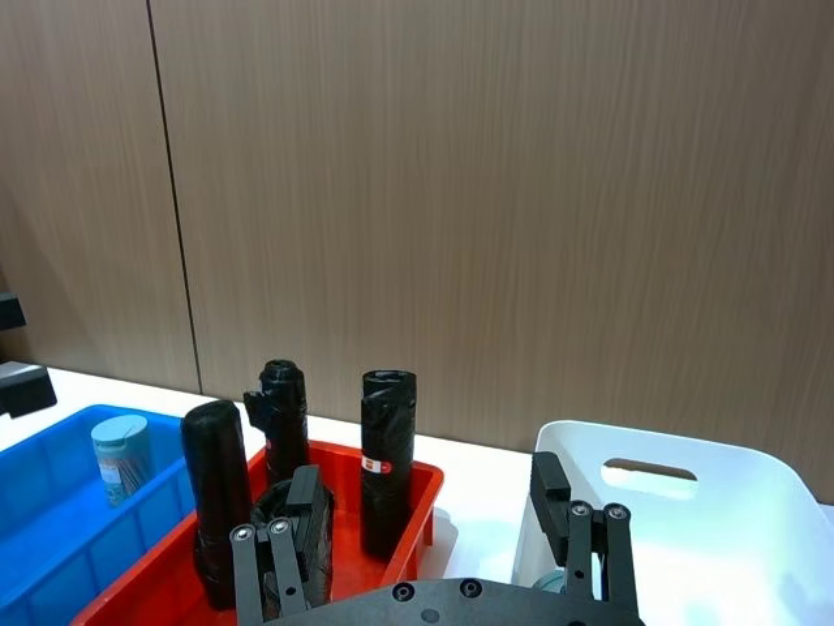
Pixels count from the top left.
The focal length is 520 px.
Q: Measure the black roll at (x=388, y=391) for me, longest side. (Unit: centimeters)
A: About 16.4 cm, I think.
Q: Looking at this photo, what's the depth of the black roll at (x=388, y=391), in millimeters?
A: 417 mm from the camera.
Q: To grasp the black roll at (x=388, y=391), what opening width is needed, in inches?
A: 1.6 in, roughly.
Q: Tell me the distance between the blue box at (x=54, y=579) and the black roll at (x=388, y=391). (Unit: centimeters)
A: About 26.8 cm apart.
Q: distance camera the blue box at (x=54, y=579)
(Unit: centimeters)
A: Depth: 35.4 cm.
